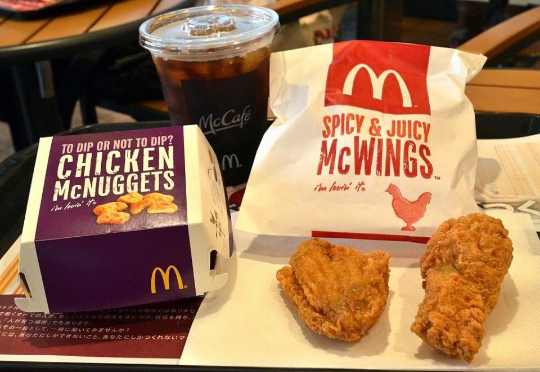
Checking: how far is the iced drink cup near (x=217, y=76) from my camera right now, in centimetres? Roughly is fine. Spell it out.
Fifty-two centimetres
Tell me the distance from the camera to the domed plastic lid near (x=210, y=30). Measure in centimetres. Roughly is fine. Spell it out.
Fifty-three centimetres
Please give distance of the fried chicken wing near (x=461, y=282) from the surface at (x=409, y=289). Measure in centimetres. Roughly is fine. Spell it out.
Four centimetres
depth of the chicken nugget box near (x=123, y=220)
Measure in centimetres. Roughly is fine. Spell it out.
Forty-four centimetres
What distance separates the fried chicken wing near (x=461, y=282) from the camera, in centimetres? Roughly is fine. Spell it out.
Forty-four centimetres
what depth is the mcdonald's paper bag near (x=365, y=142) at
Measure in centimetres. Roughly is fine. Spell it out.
Fifty-one centimetres
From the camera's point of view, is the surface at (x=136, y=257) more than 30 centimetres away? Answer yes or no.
Yes
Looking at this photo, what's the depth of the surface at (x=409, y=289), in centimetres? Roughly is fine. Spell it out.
Forty-seven centimetres
